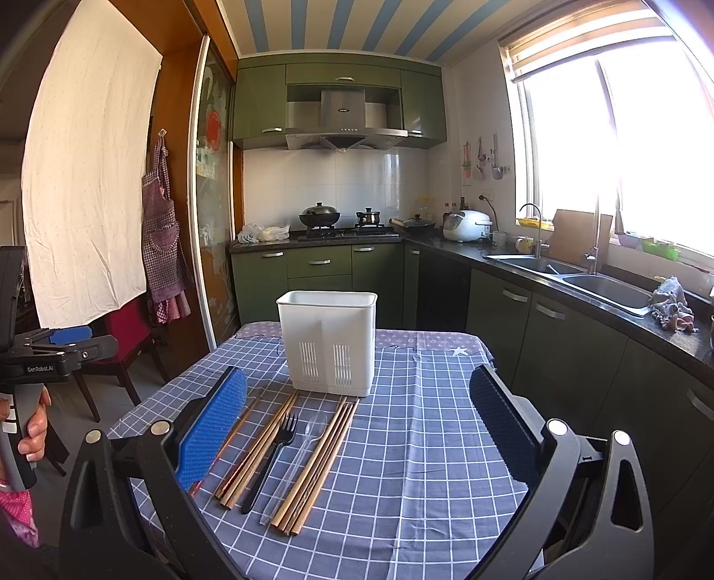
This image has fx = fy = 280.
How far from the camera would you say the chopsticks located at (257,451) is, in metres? about 0.300 metres
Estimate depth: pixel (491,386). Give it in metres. about 0.088 metres
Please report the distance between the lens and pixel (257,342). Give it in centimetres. about 61.3 centimetres
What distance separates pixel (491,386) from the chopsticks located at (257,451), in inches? about 12.8 inches
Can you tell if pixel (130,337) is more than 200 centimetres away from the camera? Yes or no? no
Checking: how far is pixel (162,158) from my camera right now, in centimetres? about 106.4 centimetres
